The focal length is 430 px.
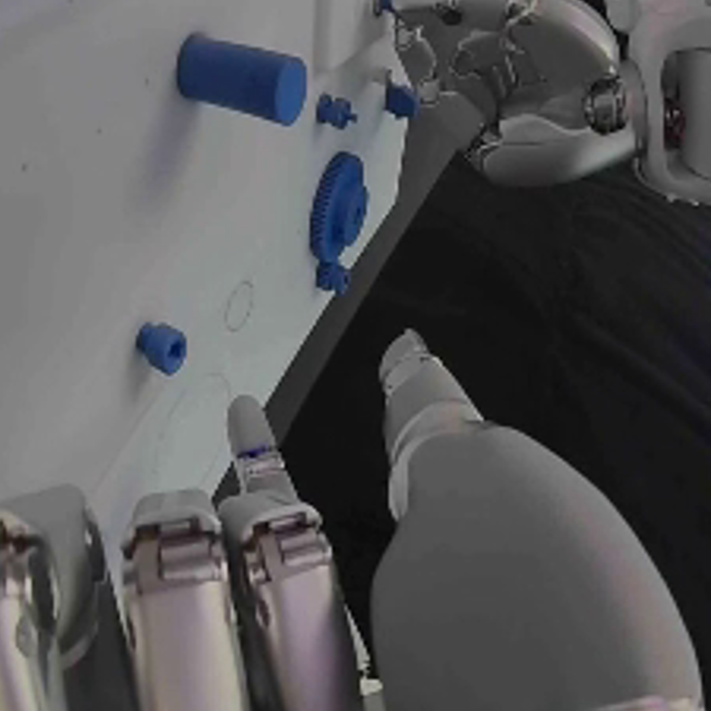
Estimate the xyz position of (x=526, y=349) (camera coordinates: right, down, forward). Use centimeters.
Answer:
(35.9, -1.8, 85.7)

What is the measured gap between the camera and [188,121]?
5.09 inches

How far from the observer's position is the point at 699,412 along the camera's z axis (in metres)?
0.840

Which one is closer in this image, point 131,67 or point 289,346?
point 131,67

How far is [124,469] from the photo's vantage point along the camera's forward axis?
16.6 cm

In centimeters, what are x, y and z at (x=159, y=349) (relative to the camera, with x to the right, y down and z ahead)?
(-6.5, -0.3, 13.4)

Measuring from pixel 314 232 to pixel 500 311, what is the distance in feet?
2.364

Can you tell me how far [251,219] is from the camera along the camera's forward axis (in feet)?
0.649

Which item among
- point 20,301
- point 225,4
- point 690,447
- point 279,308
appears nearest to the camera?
point 20,301

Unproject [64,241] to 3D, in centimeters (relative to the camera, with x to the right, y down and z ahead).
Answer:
(-7.7, -2.7, 9.9)

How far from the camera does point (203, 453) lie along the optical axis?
0.763ft

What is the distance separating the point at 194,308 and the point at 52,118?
92 millimetres

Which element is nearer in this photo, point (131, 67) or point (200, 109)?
point (131, 67)

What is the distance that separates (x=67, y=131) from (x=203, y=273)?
8.4 centimetres

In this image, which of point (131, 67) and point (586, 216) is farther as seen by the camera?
point (586, 216)

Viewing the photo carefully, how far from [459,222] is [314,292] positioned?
834mm

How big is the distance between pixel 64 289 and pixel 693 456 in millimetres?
1086

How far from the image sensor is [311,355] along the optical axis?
14.38 inches

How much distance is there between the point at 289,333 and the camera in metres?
0.298

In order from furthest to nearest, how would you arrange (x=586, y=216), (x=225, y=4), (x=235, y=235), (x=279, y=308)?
1. (x=586, y=216)
2. (x=279, y=308)
3. (x=235, y=235)
4. (x=225, y=4)

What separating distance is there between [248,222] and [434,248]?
33.21 inches

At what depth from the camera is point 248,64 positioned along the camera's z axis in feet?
0.360

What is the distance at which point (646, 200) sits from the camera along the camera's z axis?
4.628ft
